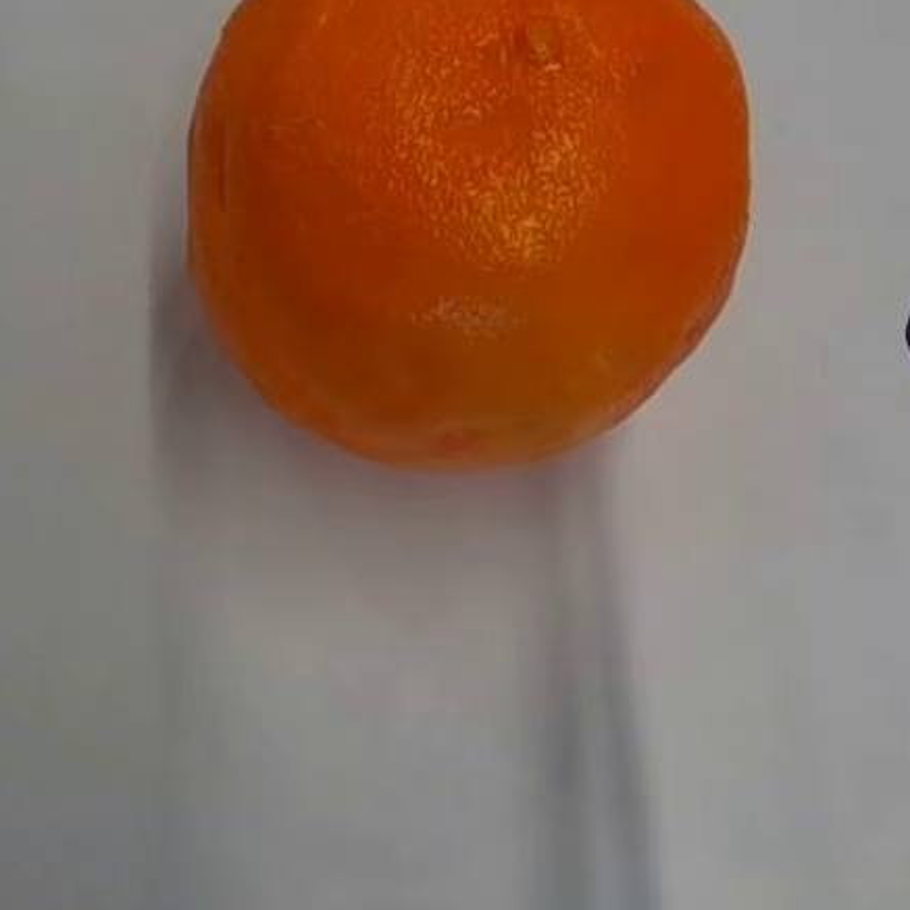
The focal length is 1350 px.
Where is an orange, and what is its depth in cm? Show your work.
Pixel: (471, 192)
Edges: (188, 184), (748, 184)
Size in the image = 748 - 188 = 560 px
True size ~ 7.1 cm
Distance from the camera = focal length * true size / size in the image = 1350 * 7.1 / 560 = 17.1 cm
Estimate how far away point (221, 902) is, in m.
0.187
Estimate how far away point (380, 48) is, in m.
0.161
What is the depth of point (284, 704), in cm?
19.8
